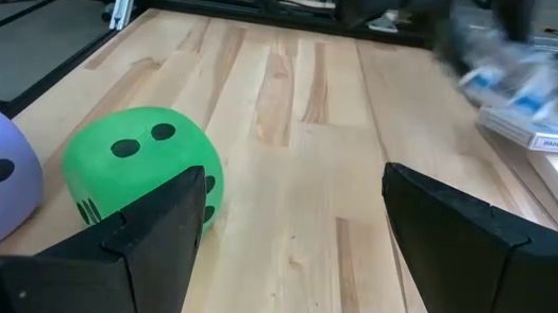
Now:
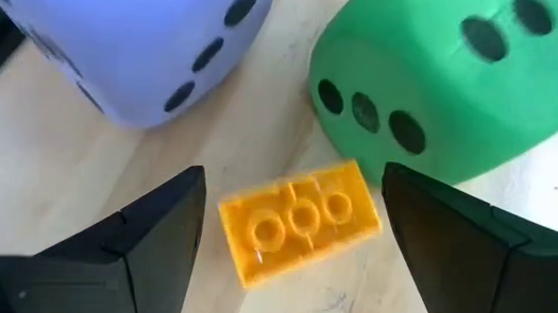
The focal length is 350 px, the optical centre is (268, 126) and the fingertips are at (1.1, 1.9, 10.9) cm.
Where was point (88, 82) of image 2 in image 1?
out of view
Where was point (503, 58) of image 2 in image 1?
[133, 154]
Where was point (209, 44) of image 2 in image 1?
out of view
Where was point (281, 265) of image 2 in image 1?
out of view
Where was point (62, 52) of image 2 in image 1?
out of view
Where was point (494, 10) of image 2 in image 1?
[138, 134]
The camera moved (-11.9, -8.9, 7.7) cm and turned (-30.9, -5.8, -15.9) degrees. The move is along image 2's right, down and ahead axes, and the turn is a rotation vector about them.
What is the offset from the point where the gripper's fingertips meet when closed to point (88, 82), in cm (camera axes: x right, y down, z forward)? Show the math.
Same point in image 1: out of view, so can't triangulate
Depth: about 10.6 cm
Right of the camera = (x - centre x) * depth / focal length = (88 - 268) * 10.6 / 350 = -5.5 cm
Down from the camera = (y - centre y) * depth / focal length = (82 - 126) * 10.6 / 350 = -1.3 cm
Offset = (right, down, depth) - fingertips = (-5.5, -1.3, 10.6) - (1.1, 1.9, 10.9) = (-6.6, -3.2, -0.3) cm
Between the fingers? no
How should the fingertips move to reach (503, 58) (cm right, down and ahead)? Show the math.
Same point in image 1: (133, 154)
Lens distortion: small
Without the rotation = (133, 154) rotated by (30.9, 5.8, 15.9) degrees = (183, -82)
Disparity in x = 183 - 503 = -320 px
Pixels from centre = 183 - 268 = -85 px
Depth = (focal length * move right - pixels from centre * move ahead) / disparity = (350 * (-11.9) - (-85) * 7.7) / (-320) = (-4165 - (-654.5)) / (-320) = -3510.5 / (-320) = 11.0 cm
Right of the camera = (x - centre x) * depth / focal length = (503 - 268) * 11.0 / 350 = 7.4 cm
Down from the camera = (y - centre y) * depth / focal length = (58 - 126) * 11.0 / 350 = -2.1 cm
Offset = (right, down, depth) - fingertips = (7.4, -2.1, 11.0) - (1.1, 1.9, 10.9) = (6.3, -4.0, 0.1) cm
Between the fingers? no
